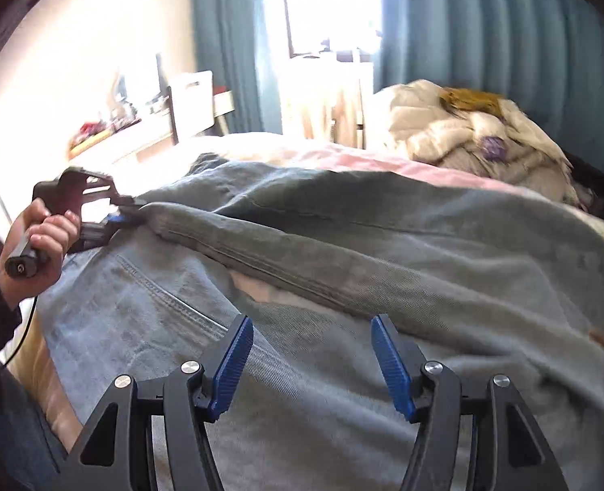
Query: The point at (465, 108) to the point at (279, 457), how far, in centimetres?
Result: approx. 104.4 centimetres
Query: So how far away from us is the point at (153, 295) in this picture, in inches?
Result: approx. 8.6 inches
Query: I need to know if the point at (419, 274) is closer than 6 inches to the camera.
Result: no
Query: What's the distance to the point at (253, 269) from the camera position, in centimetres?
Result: approx. 24.3 centimetres
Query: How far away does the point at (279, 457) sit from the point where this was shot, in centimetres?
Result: approx. 11.7 centimetres
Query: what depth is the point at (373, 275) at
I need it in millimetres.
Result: approx. 201 millimetres
